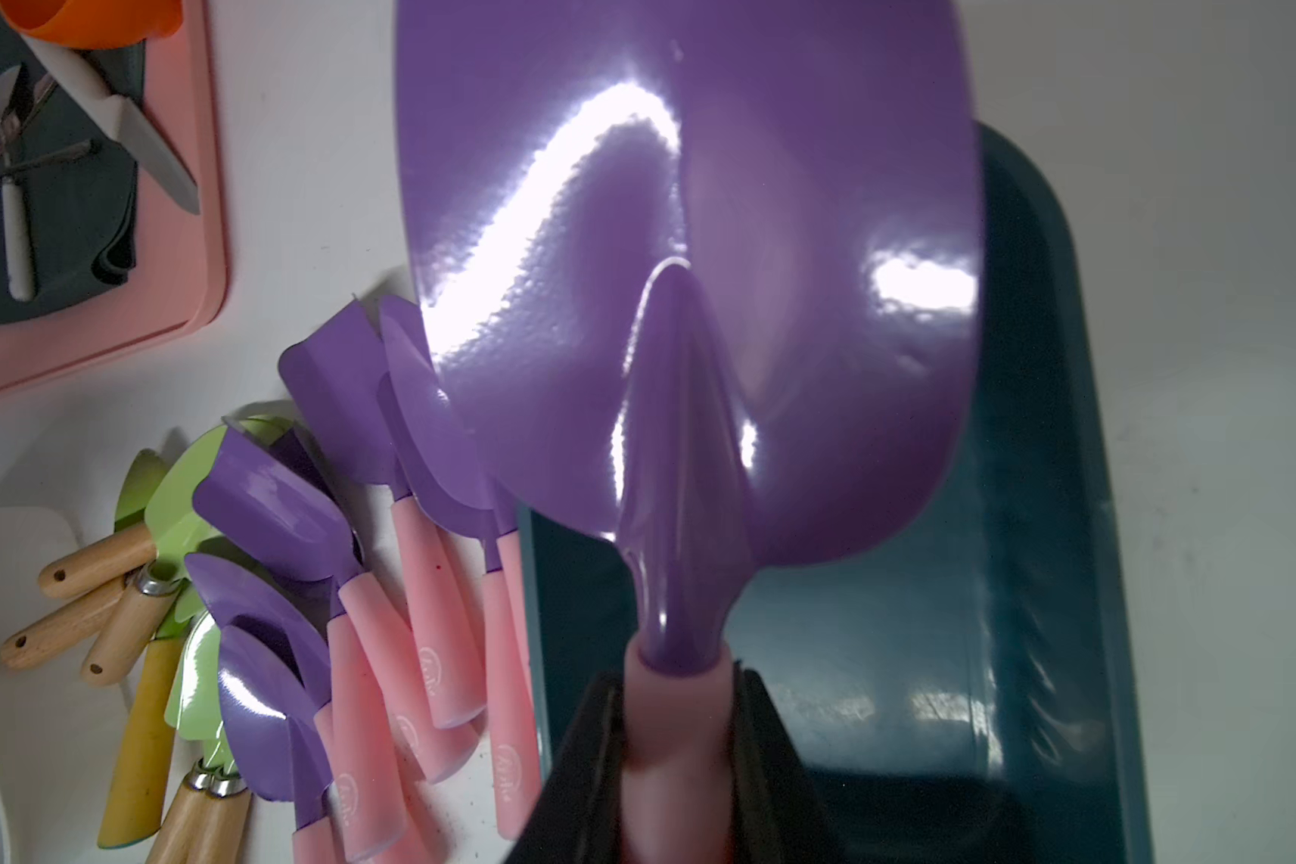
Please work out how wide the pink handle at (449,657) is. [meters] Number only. 0.026
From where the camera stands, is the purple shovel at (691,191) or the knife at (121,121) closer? purple shovel
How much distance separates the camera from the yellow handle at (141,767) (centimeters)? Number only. 30.1
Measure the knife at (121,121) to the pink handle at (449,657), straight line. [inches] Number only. 15.6
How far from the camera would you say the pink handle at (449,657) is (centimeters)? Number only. 24.9
